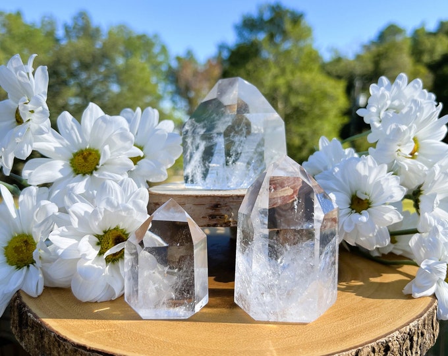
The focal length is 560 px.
| the spot at pixel (309, 229) → the white daisy flower at (97, 240) length (centimeters) | 10.5 |
| more remote of the spot at pixel (38, 220) and the spot at pixel (309, 229) | spot at pixel (38, 220) |
| 3D distance between the spot at pixel (316, 298) and the spot at pixel (262, 211) (centimeters) | 4.7 |
| camera range to the white daisy flower at (97, 240) (centimeters) | 27.6 |
| depth of the spot at pixel (316, 298) (centimeters) | 25.2 |
